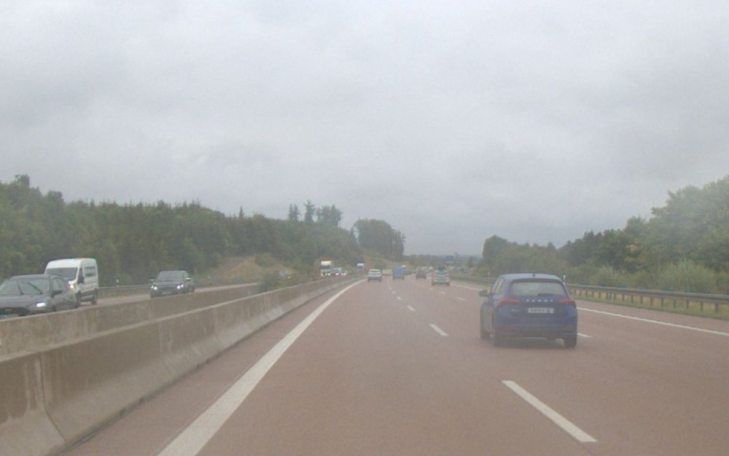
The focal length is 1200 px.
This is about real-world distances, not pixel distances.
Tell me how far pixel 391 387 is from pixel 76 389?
6001 millimetres

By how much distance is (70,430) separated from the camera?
33.5 ft

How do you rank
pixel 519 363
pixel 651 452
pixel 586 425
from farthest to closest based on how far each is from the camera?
pixel 519 363, pixel 586 425, pixel 651 452

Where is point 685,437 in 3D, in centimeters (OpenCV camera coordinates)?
(304, 189, 1124)

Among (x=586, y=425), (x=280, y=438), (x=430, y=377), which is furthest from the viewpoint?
(x=430, y=377)

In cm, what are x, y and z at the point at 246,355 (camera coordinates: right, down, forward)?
(-214, 221, 2169)

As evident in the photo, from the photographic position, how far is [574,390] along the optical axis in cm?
1576

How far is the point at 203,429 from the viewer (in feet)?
38.4

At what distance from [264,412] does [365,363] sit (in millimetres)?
7042

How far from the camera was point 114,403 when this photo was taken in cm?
1231

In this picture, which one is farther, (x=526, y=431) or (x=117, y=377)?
(x=117, y=377)

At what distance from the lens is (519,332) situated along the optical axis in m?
22.8

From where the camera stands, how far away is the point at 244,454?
33.1ft

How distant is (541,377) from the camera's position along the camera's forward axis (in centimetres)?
1770

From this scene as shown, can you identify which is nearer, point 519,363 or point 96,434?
point 96,434

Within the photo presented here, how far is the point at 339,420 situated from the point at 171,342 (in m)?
4.86

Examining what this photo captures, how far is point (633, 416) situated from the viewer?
12.9m

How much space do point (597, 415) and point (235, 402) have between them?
4.17m

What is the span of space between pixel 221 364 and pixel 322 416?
713cm

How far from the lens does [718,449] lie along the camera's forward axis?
34.4 feet

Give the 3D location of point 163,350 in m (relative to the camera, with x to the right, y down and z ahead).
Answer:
(-2.69, 1.57, 16.14)

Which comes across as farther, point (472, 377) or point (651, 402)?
point (472, 377)

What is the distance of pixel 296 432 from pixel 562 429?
2.59 meters
